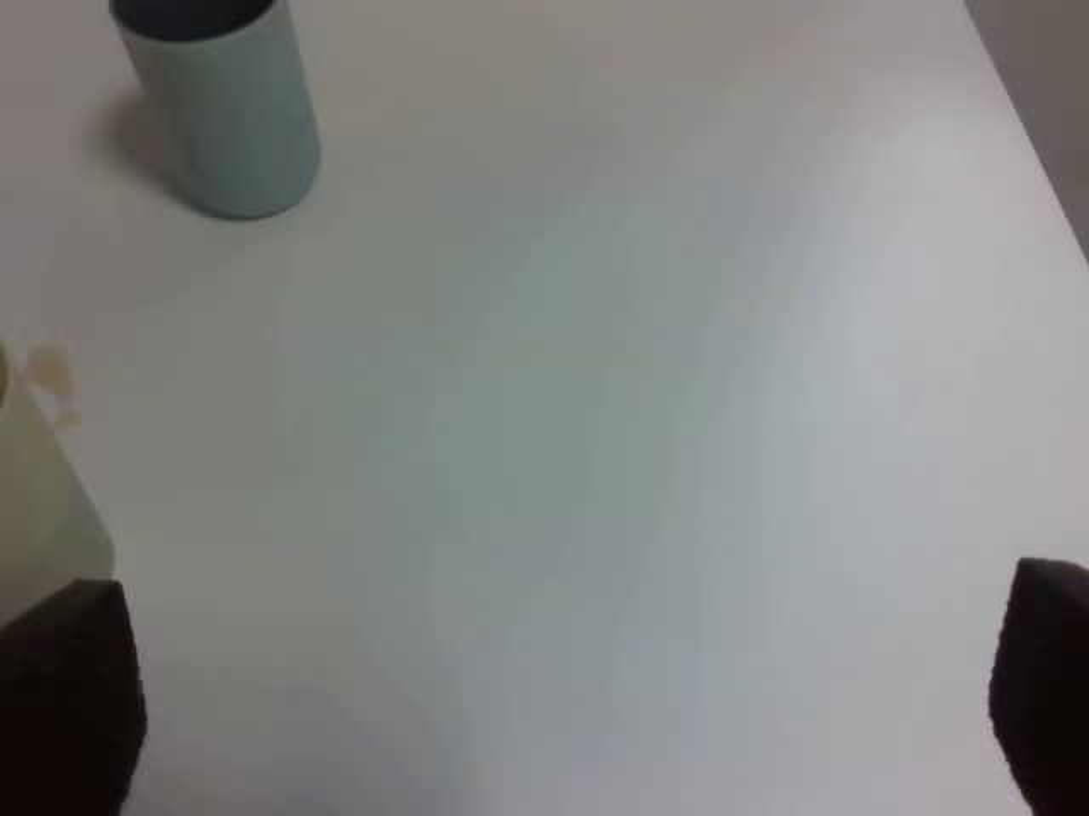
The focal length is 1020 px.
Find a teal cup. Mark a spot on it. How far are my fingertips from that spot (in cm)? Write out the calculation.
Where the fingertips would meet: at (580, 677), depth ≈ 12.0 cm
Teal cup: at (223, 102), depth ≈ 40.5 cm
Ahead = object depth - fingertip depth = 40.5 - 12.0 = 28.5 cm
Right of the fingertips ≈ -12.9 cm
Down from the fingertips ≈ -15.3 cm
Straight-line distance = √(ahead² + right² + down²) = √(28.5² + (-12.9)² + (-15.3)²) = 34.8 cm
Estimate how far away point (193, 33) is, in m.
0.429
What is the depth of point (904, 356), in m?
0.420
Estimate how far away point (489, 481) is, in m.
0.385
